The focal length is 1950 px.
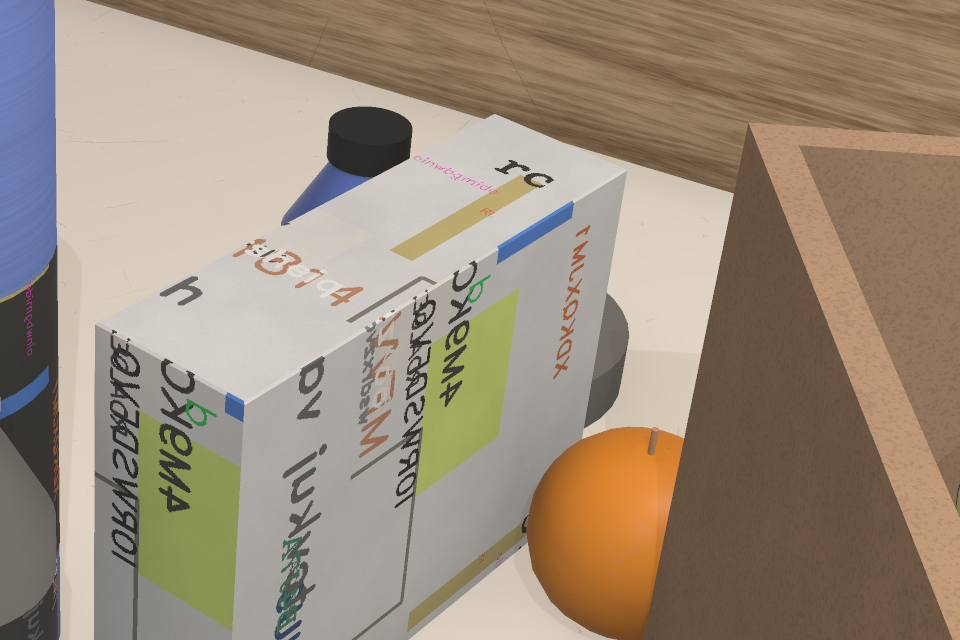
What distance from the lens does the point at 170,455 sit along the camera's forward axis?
22.14 inches

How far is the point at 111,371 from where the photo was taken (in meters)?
0.563

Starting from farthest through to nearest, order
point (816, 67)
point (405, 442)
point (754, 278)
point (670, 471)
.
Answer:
point (816, 67) → point (670, 471) → point (405, 442) → point (754, 278)

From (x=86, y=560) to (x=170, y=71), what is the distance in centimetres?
40.5

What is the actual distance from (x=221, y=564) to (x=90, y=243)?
1.140ft

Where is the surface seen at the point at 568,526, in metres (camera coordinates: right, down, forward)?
(0.030, 0.070, 0.661)

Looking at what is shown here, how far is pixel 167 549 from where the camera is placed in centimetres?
58.1

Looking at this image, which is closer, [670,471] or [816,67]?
[670,471]

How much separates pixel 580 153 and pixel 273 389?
18.4cm

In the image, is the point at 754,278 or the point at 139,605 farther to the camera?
the point at 139,605

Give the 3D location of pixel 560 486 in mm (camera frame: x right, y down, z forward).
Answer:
(28, 57, 670)

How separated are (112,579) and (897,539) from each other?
11.16 inches

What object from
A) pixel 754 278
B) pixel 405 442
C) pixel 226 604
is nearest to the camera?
pixel 754 278

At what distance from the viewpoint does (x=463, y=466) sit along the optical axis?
26.07 inches

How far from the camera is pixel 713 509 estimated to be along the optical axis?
22.49 inches

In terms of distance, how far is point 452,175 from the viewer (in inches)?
25.88

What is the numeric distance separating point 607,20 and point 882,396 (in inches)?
22.04

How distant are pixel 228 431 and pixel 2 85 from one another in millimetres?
112

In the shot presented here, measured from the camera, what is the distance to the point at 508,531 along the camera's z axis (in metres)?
0.715

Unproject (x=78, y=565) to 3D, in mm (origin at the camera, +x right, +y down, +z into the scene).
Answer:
(-144, 88, 697)

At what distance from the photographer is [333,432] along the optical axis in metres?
0.580

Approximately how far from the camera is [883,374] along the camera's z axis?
1.478 ft
